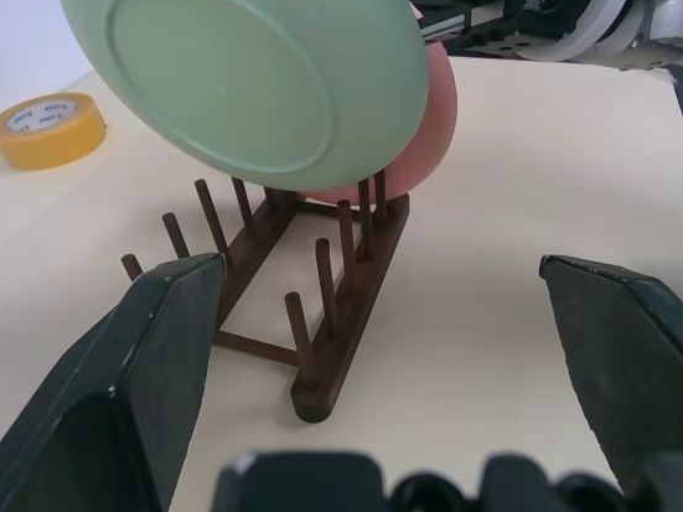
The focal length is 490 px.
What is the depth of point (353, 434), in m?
0.259
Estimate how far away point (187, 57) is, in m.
0.203
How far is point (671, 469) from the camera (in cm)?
5.0
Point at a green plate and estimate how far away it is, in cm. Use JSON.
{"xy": [264, 46], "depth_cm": 18.3}
